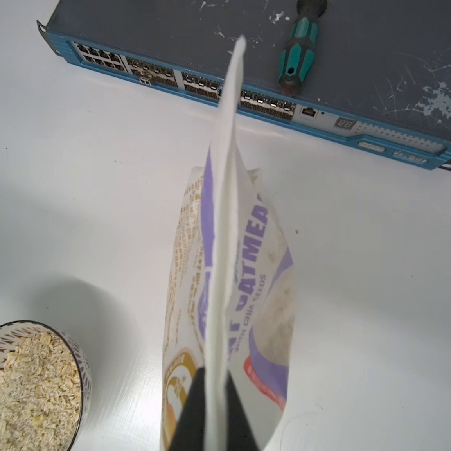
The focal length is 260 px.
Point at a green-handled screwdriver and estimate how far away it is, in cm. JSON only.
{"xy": [296, 56], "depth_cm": 22.7}
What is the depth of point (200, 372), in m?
0.088
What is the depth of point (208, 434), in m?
0.064
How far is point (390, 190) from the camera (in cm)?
26.7
